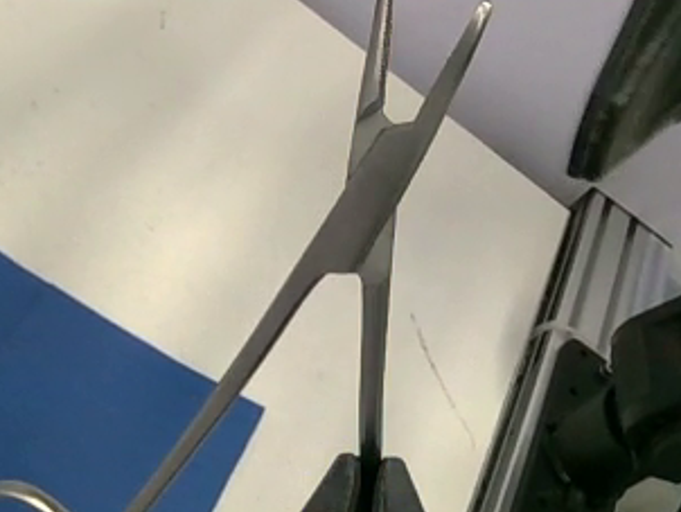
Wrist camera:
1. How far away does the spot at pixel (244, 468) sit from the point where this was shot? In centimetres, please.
46.7 centimetres
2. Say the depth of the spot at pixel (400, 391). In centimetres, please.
54.9 centimetres
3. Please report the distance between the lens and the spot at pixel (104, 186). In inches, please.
21.0 inches
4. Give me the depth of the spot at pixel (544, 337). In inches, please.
24.8 inches
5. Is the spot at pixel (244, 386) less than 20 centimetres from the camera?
no
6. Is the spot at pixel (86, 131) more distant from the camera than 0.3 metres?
yes
